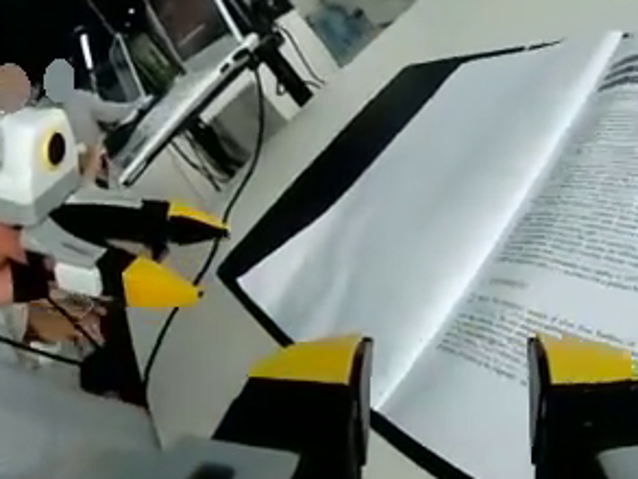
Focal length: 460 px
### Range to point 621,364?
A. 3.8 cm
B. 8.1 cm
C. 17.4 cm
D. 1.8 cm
B

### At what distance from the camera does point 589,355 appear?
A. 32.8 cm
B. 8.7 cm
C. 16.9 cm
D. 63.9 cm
B

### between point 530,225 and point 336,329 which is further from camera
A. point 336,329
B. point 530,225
A

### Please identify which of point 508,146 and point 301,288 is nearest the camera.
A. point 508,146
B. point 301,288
A

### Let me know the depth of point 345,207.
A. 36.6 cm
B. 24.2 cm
A

